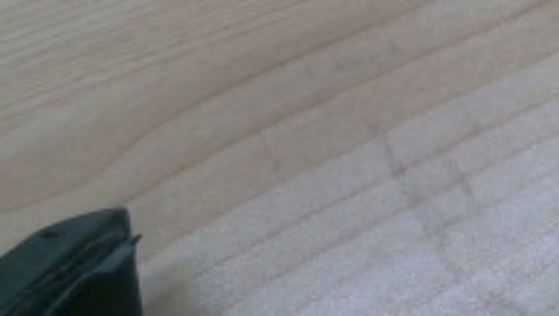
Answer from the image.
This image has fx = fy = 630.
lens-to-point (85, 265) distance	7.8 cm
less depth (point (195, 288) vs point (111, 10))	Point (195, 288)
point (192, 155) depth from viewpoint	11.5 cm
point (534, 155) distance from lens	10.5 cm
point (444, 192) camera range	10.4 cm
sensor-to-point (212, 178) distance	11.2 cm
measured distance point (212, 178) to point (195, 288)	2.0 cm
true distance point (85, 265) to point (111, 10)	7.2 cm
